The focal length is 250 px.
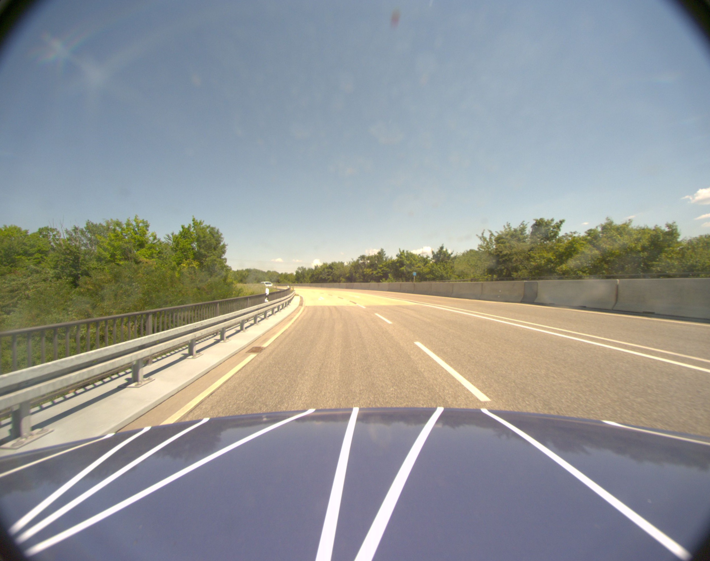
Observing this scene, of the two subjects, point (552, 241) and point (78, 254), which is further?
point (78, 254)

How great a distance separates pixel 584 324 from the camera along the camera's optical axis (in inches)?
318

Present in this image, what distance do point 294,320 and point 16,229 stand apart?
64826 mm

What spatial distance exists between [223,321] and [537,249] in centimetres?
2452

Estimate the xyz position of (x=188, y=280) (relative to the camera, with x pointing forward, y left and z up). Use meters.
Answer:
(23.70, 16.01, 0.28)

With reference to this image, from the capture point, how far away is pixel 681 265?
41.1ft

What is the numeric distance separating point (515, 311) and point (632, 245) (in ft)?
32.7

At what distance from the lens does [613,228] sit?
15068 millimetres

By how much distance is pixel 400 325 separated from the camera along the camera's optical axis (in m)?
9.19

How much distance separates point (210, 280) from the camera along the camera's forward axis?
2589 cm

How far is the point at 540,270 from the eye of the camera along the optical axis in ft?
71.9

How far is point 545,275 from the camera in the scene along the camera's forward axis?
19110 millimetres

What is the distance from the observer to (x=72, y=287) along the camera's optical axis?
2775 centimetres

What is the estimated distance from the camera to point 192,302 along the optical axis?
75.1 feet

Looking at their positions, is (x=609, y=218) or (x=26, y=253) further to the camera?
(x=26, y=253)

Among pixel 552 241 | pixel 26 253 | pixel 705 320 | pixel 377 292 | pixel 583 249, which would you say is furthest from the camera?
pixel 26 253

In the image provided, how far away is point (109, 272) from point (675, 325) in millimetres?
40224

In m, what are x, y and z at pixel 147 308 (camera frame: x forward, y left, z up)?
(21.12, 17.73, -2.10)

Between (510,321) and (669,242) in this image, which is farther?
(669,242)

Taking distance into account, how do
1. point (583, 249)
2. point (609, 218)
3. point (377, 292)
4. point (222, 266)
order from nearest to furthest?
point (609, 218) < point (583, 249) < point (222, 266) < point (377, 292)

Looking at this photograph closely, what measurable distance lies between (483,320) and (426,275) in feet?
113

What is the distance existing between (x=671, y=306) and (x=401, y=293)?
21582 millimetres

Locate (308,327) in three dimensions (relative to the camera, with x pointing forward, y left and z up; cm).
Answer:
(960, 186, -169)
